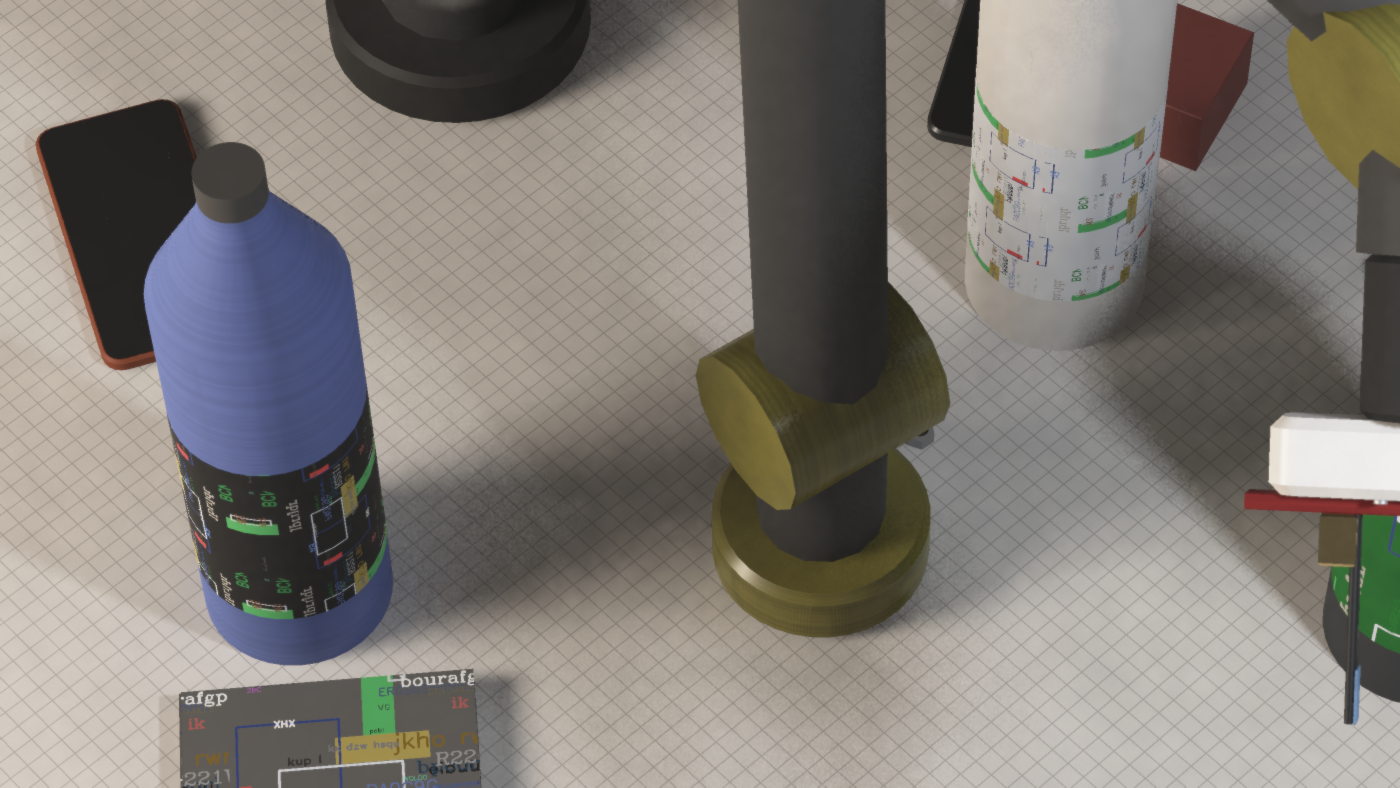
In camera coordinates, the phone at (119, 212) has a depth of 2.11 metres.
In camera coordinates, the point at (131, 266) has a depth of 2.09 metres.
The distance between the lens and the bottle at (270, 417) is 1.81 metres.
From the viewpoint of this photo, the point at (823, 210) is 1.75 metres away.
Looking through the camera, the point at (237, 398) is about 1.79 metres away.
